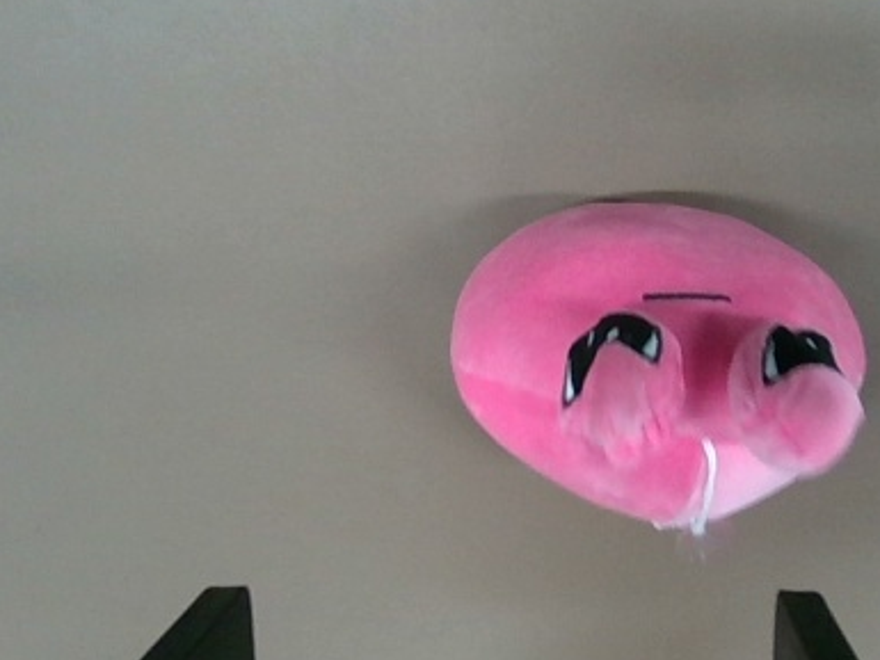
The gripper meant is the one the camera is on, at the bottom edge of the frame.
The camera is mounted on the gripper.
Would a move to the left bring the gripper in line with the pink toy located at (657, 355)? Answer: No.
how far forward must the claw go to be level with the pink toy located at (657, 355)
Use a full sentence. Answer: Counting only the direction the gripper points, the pink toy located at (657, 355) is ahead of the jaw tips by 5.6 in.
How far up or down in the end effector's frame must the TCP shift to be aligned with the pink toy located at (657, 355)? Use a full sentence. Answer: The gripper's vertical error to the pink toy located at (657, 355), expressed in its own frame, is 1.4 in up.
